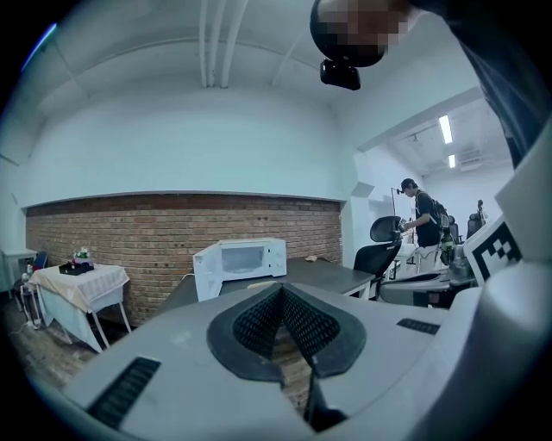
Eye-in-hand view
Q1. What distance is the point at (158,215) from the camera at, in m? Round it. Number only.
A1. 0.90

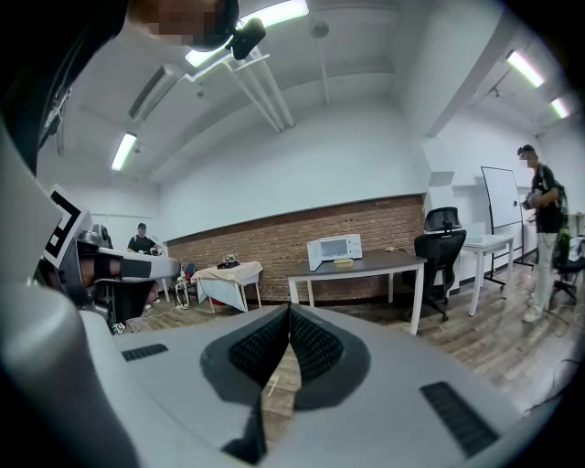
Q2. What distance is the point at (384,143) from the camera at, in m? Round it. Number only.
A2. 1.41

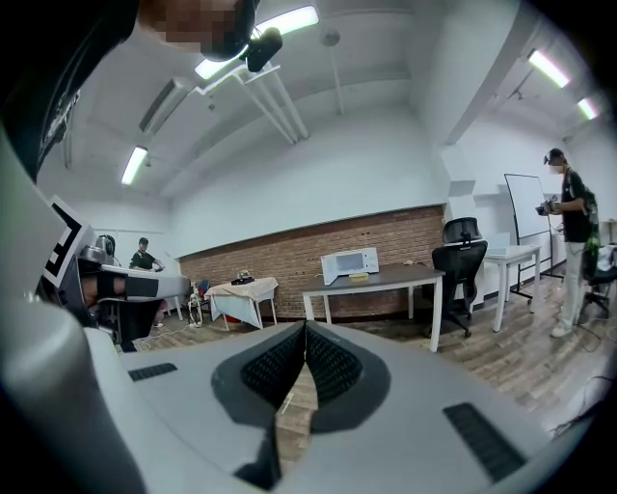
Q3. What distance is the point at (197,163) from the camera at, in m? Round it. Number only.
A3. 2.24

